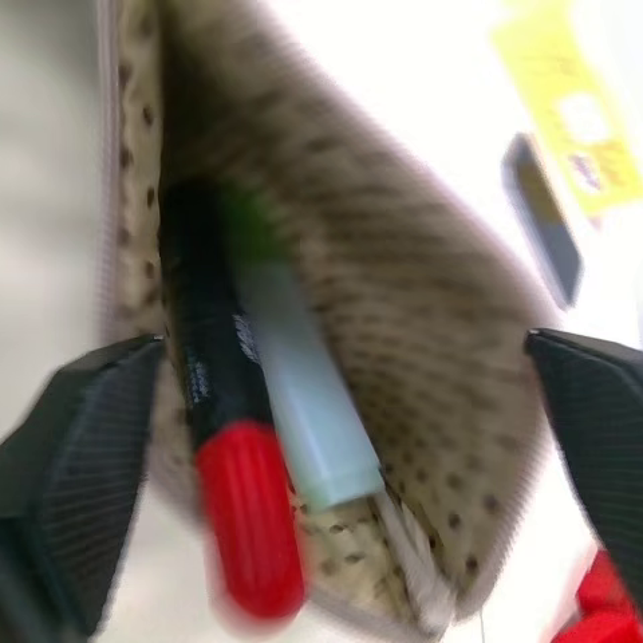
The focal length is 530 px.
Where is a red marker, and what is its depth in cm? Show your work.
Position in the image: (239, 454)
Edge pixels: (188, 409), (267, 394)
Size in pixels = √((267 − 188)² + (409 − 394)²) = 80 px
Real size ≈ 1.7 cm
Distance from the camera = focal length × real size ÷ size in pixels = 530 × 1.7 ÷ 80 = 11.3 cm
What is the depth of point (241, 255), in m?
0.151
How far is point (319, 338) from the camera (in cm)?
15.0
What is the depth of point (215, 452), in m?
0.108
